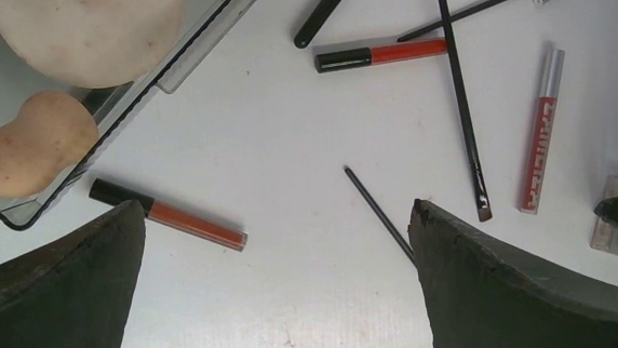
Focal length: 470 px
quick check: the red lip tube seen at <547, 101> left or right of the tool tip Right
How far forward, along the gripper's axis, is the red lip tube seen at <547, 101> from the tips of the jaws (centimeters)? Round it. Approximately 18 centimeters
